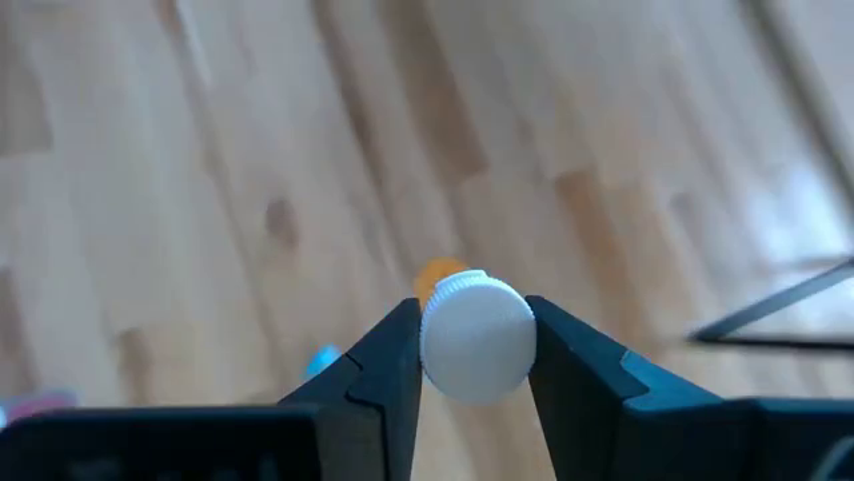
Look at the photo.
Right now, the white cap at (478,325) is 0.017 m from the gripper tips.
